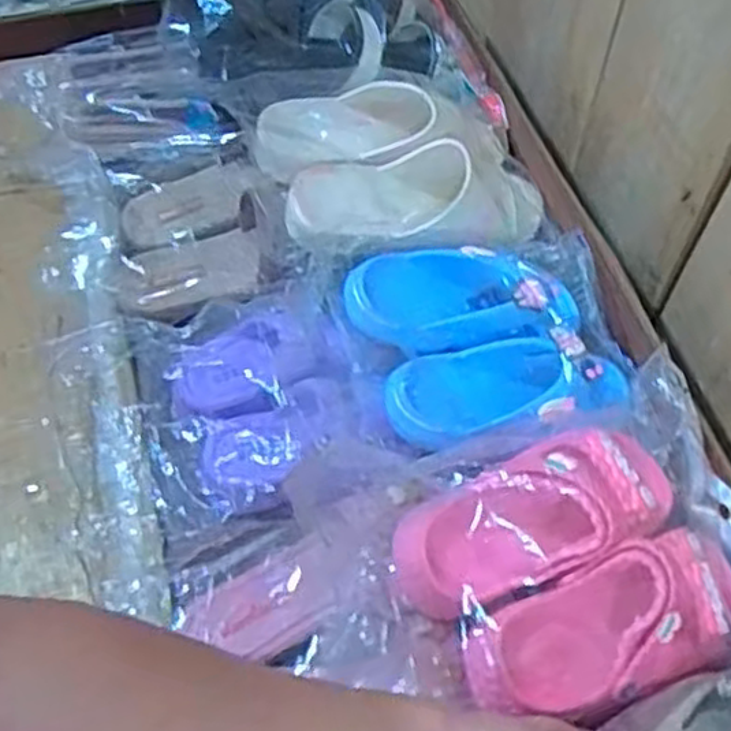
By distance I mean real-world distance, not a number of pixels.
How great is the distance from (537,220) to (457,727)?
1.582 ft

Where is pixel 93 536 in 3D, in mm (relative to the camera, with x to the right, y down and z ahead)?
(-191, 118, 665)

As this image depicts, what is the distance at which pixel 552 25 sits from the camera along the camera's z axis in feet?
3.036

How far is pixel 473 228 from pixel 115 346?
309mm

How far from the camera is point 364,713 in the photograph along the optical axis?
45.2cm

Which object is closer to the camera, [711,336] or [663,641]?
[663,641]

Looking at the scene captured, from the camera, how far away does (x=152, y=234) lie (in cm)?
81.2

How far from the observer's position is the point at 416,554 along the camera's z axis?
0.611 m

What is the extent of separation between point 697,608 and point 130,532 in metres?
0.397

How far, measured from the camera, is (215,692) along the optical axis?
407 mm

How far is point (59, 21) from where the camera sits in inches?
36.54

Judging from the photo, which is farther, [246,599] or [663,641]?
[246,599]

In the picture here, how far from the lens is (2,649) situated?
1.207 feet

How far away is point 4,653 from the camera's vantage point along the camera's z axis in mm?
368

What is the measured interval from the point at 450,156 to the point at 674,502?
1.106ft

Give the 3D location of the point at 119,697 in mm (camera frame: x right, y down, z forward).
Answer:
(-97, 130, 381)

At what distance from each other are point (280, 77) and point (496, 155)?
8.81 inches

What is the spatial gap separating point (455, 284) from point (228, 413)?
0.211 metres

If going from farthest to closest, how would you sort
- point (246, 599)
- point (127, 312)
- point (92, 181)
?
1. point (92, 181)
2. point (127, 312)
3. point (246, 599)

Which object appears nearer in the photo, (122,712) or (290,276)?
(122,712)

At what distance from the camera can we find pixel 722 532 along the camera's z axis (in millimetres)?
639

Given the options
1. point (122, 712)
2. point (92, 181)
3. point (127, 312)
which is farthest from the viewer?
point (92, 181)

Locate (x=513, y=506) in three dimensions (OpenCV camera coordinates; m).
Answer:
(0.096, 0.089, 0.580)
